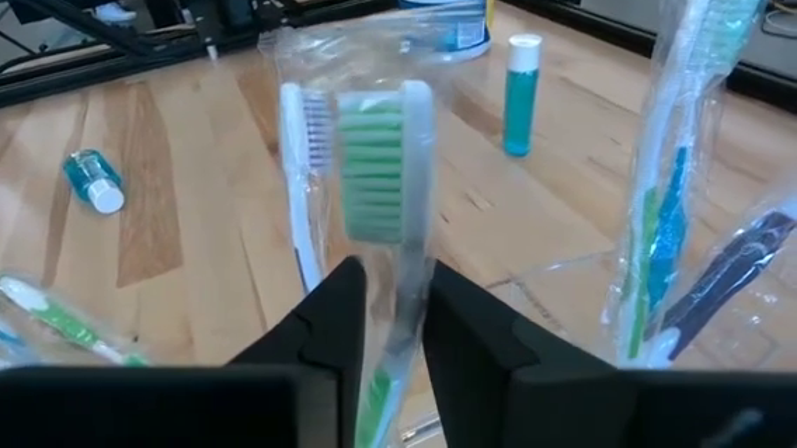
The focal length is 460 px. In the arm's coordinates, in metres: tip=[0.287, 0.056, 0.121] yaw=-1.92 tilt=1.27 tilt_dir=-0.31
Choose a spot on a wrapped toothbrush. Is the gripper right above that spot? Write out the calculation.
Wrapped toothbrush: pixel (382, 183)
Where the gripper would land: (392, 274)
Error right in the image ≈ 0.000 m
Error up in the image ≈ -0.004 m
Image right, in the arm's axes = (cos(yaw), sin(yaw)) = (cos(-1.92), sin(-1.92)) = (-0.342, -0.940)
Image up, in the arm's axes = (-sin(yaw), cos(yaw)) = (0.940, -0.342)
Move = error right · image right + error up · image up = 0.000 · (-0.342, -0.940) + (-0.004) · (0.940, -0.342) = (-0.004, 0.001) m
New position = tip + move = (0.287, 0.056) + (-0.004, 0.001) = (0.283, 0.057) m
Distance to move = √((-0.004)² + 0.001²) = 0.004 m
Lined up (within 0.02 m)? 0.004 < 0.02, so yes
